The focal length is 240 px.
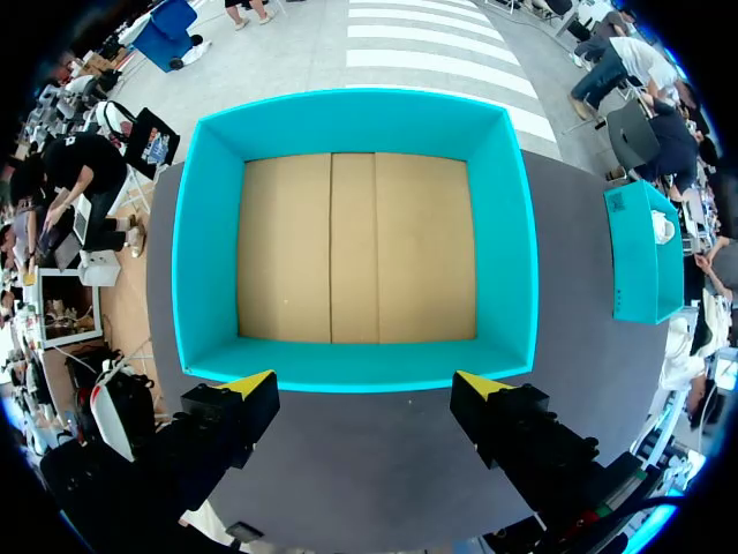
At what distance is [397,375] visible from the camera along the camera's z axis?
218 millimetres

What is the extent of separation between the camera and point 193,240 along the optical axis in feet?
0.733

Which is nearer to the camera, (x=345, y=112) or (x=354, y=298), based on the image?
(x=345, y=112)

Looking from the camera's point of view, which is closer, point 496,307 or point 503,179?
point 503,179

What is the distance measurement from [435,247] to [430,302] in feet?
0.258

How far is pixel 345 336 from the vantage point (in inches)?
13.08

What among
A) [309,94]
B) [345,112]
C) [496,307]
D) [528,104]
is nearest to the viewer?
[309,94]

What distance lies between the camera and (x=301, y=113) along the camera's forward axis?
0.753 feet

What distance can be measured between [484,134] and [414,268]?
0.214 metres

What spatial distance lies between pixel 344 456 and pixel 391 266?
1.074ft

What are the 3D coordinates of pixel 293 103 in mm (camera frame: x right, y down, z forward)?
(-81, -199, 207)

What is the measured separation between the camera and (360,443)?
339 millimetres

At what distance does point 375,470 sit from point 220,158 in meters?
0.551

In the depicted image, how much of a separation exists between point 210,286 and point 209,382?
0.202 meters

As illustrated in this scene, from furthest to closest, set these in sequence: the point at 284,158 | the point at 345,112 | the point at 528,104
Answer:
the point at 528,104 → the point at 284,158 → the point at 345,112

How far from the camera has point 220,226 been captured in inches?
11.13

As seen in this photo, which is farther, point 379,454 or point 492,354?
point 379,454

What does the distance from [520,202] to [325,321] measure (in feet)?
0.936

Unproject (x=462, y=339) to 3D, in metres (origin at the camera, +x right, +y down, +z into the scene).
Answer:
(0.141, 0.083, 0.331)

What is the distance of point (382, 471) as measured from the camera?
340 millimetres

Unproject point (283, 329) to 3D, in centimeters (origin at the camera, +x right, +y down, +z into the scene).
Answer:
(-12.0, 6.7, 33.1)

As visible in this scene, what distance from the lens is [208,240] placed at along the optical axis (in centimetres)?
25.4

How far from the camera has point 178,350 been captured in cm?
33.6
